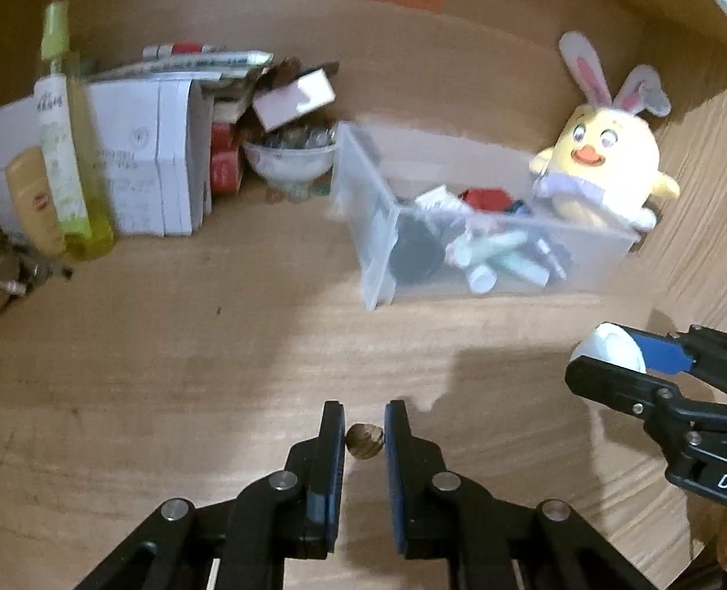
Which has more distance from the camera: the wooden tabletop at (x=192, y=383) or the small brown nut at (x=365, y=441)? Format: JSON
Answer:
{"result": "wooden tabletop"}
Depth estimate for the yellow plush chick at (x=602, y=171), please. In inches, please. No need to be exact. Format: JSON
Answer:
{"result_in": 13}
What is the depth value of the surface at (x=176, y=473), in inches? No need to be exact. Format: JSON
Answer:
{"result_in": 5}
Checking: how far is the surface at (x=319, y=37) from my camera right now, in inches? No need to be exact. Format: JSON
Answer:
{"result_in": 12}
